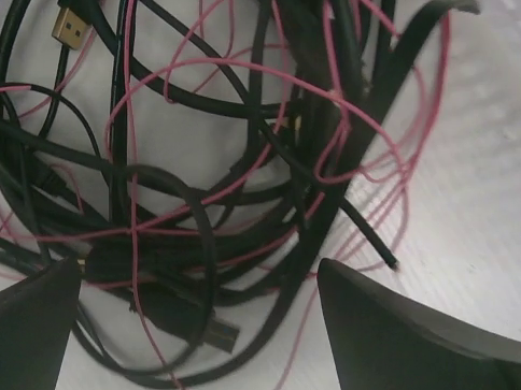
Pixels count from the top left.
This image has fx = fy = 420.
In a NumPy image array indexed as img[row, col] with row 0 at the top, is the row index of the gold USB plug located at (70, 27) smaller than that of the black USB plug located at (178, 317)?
yes
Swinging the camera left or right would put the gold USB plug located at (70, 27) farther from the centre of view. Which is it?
right
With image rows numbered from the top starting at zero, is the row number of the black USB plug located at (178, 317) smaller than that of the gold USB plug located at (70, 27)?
no
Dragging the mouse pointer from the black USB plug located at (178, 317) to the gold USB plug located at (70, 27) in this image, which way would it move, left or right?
left
